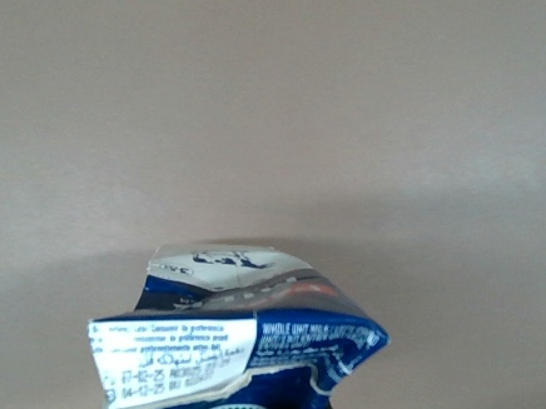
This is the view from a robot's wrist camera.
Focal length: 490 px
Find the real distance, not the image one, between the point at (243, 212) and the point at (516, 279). 22.7 centimetres
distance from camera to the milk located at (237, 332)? 10.4 centimetres
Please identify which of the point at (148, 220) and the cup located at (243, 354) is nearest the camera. No cup in view, so I can't say.
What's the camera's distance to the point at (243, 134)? 36.6 centimetres
